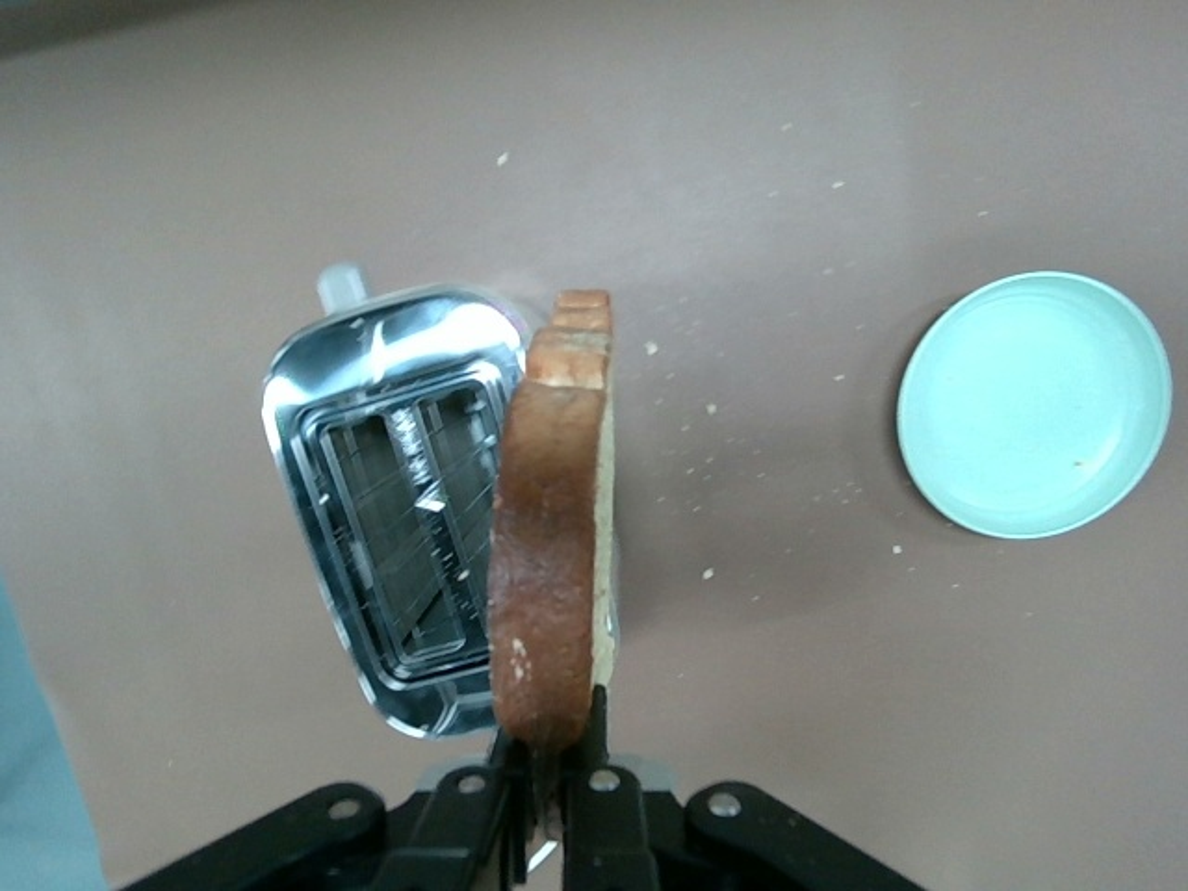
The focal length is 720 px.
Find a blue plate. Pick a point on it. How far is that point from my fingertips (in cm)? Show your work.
Where the fingertips would meet: pixel (554, 725), depth ≈ 16.4 cm
Blue plate: pixel (1036, 388), depth ≈ 53.9 cm
Ahead = object depth - fingertip depth = 53.9 - 16.4 = 37.5 cm
Right of the fingertips ≈ 34.0 cm
Down from the fingertips ≈ -11.1 cm
Straight-line distance = √(ahead² + right² + down²) = √(37.5² + 34.0² + (-11.1)²) = 51.8 cm
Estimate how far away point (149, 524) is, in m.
0.581
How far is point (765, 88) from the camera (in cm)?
51.4
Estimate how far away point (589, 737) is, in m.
0.135
